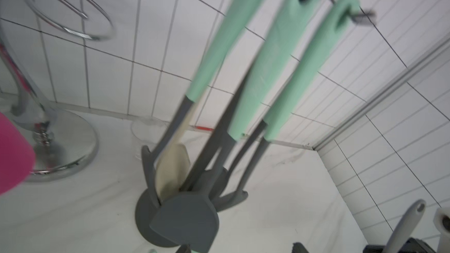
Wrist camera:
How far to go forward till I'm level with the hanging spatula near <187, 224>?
11.4 cm
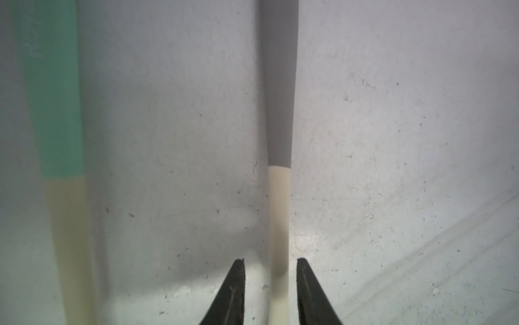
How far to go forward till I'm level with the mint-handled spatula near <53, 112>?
1.0 cm
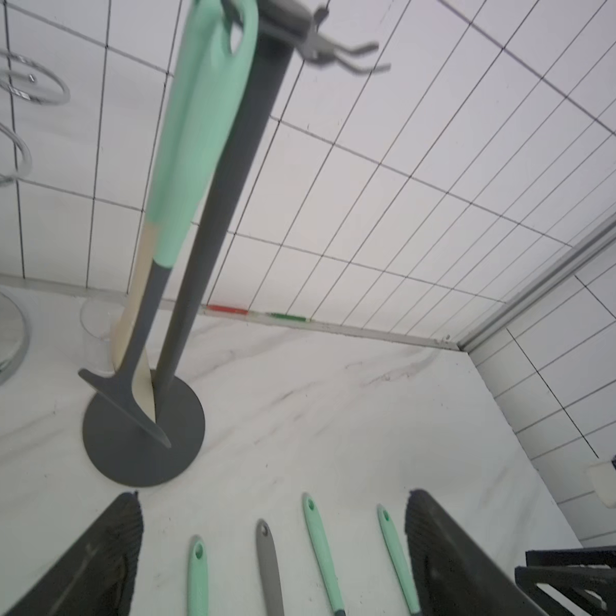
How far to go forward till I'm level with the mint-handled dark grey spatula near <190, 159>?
10.8 cm
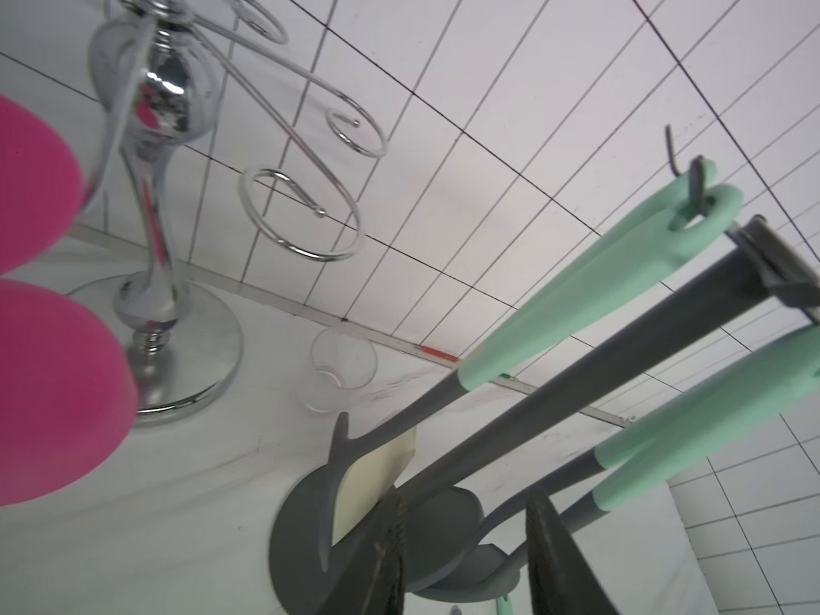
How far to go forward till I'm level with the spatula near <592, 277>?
4.9 cm
